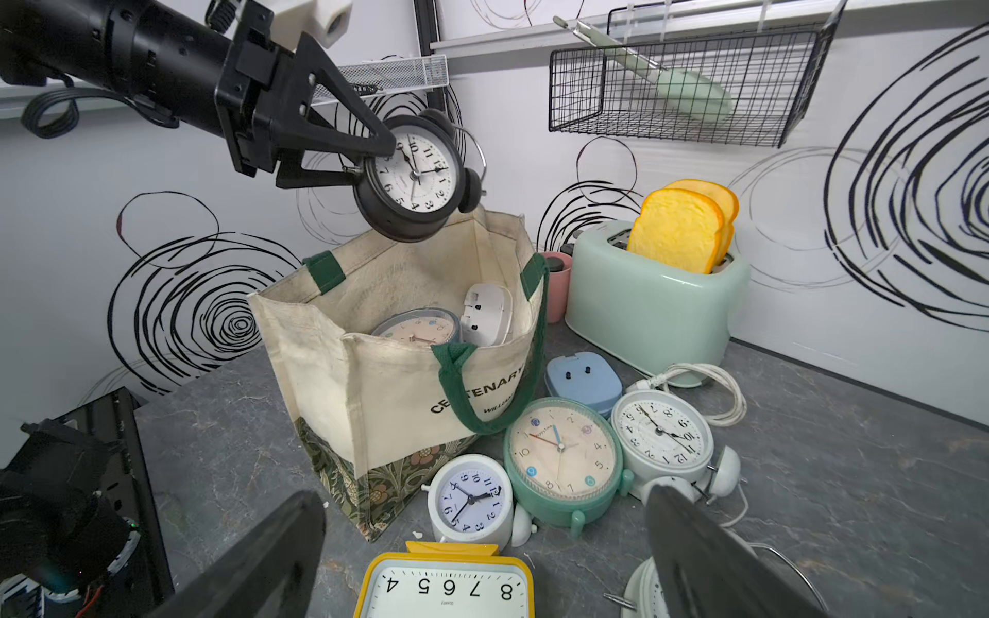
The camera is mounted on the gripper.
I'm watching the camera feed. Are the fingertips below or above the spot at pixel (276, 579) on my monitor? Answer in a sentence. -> In the 2D image, the fingertips are above the spot at pixel (276, 579).
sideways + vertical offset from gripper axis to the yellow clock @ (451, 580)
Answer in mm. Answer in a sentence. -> Aligning the claw with the yellow clock @ (451, 580) in the gripper frame takes 30mm left and 245mm down.
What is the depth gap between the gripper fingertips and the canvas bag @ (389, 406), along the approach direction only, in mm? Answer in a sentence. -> Along the tool axis, the canvas bag @ (389, 406) sits beyond the tool tip by 172mm.
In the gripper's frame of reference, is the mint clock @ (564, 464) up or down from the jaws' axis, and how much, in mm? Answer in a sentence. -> For the arm to point straight at the mint clock @ (564, 464), its up/down shift in the tool frame is 210mm down.
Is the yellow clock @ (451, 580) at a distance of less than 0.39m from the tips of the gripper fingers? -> yes
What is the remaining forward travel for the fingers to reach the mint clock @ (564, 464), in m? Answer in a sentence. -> Ignoring sideways offset, the mint clock @ (564, 464) is ahead of the fingertips along the tool axis by 0.193m.
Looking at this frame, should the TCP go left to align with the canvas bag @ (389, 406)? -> yes
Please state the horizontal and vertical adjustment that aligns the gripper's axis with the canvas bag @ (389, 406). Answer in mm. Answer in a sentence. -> To center the canvas bag @ (389, 406) on the tool axis, the gripper moves 85mm left and 119mm down.
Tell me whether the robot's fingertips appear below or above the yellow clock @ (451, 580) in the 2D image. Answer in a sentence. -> The robot's fingertips appear above the yellow clock @ (451, 580) in the 2D image.
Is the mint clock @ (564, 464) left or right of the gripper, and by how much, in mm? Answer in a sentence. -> Compared with the fingertips, the mint clock @ (564, 464) sits off to the side by 82mm right.
